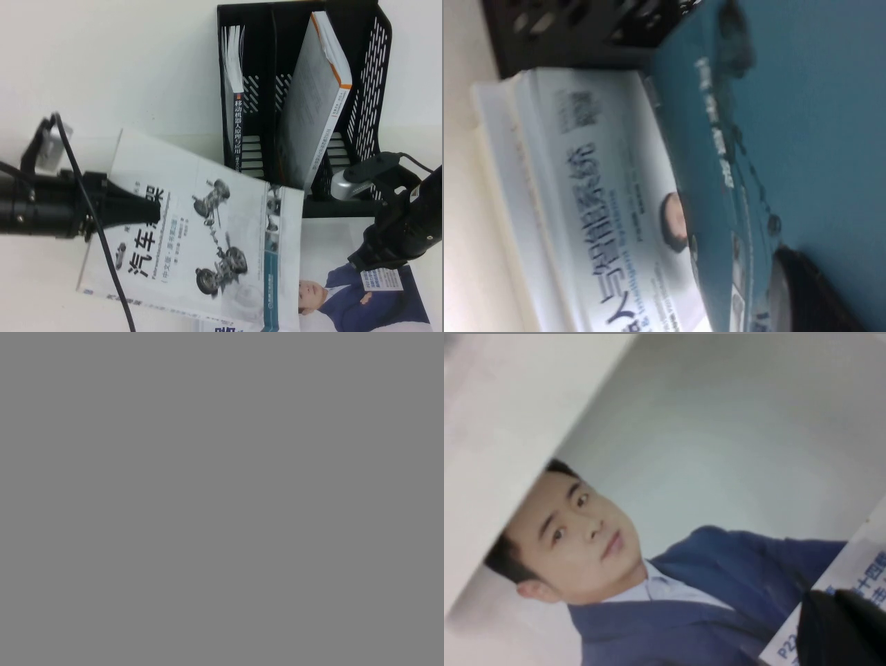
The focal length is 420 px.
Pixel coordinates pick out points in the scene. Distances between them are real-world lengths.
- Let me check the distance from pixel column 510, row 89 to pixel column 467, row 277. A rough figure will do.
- About 5 inches, straight-line.
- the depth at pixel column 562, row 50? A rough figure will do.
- Pixel column 562, row 50 sits about 10 inches away.
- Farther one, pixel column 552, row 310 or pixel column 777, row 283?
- My answer is pixel column 552, row 310.
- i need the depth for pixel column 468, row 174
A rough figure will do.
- Depth: 11 inches.
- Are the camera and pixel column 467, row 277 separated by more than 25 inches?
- nope
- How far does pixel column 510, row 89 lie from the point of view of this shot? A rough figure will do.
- Close to 10 inches.
